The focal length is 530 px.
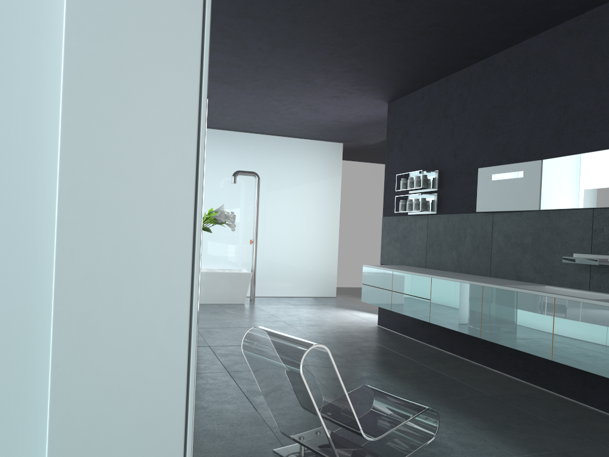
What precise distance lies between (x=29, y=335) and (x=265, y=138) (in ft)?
37.6

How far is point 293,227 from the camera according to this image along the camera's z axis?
12510mm

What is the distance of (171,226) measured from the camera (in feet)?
5.07

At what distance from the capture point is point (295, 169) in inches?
492

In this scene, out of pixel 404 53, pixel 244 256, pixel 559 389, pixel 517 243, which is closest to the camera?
pixel 559 389

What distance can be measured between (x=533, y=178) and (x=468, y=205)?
3.94ft

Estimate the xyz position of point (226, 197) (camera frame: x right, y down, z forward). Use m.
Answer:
(-1.77, -0.97, 11.96)

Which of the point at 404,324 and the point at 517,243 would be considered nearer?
the point at 517,243

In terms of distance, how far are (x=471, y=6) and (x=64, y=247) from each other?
4.91 meters

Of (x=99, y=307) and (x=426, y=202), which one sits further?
(x=426, y=202)

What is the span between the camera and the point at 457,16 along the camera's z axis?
17.6 feet

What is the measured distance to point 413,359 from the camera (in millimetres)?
6562

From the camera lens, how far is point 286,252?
40.9 feet

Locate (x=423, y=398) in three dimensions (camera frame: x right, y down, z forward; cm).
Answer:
(112, 149, 496)

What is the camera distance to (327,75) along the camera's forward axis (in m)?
7.55

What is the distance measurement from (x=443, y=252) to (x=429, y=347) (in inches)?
53.0

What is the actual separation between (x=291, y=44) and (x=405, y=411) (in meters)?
4.58

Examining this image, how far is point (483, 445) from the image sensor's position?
3874mm

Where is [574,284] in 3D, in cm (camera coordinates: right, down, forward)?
(263, 43, 513)

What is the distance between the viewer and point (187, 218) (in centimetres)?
156

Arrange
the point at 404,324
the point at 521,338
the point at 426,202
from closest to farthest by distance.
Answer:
the point at 521,338, the point at 426,202, the point at 404,324

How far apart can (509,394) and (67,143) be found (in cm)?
499

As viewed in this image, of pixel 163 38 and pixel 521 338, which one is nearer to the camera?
pixel 163 38
